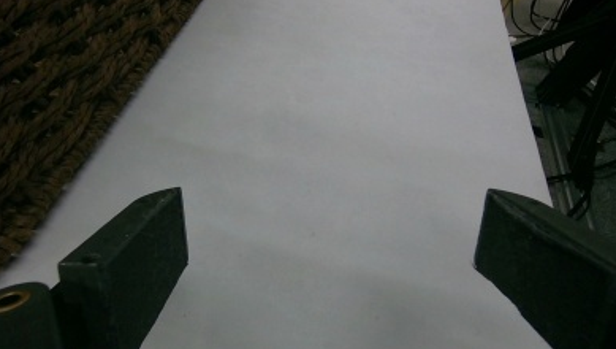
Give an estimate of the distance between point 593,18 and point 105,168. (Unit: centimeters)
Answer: 125.0 cm.
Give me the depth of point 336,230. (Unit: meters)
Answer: 0.143 m.
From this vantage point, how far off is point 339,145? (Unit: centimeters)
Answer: 17.0 cm.
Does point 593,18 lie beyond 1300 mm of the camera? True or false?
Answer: False.
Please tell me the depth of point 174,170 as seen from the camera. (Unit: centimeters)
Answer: 14.9 cm.
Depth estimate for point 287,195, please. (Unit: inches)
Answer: 5.9 in.
